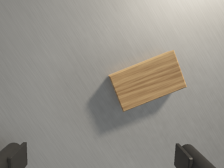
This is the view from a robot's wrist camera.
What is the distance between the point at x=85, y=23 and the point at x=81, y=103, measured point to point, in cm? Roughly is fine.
8 centimeters
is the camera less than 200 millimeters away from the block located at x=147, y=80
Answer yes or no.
yes
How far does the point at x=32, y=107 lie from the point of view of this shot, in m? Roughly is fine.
0.17 meters
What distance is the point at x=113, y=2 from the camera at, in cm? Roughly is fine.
16 centimeters
